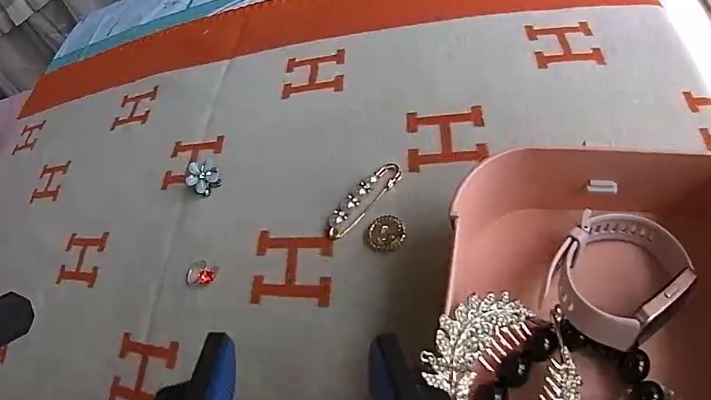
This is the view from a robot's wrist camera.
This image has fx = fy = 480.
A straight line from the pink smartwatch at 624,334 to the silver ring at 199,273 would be 22.2 centimeters long.
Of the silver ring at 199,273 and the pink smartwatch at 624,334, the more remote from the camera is the silver ring.
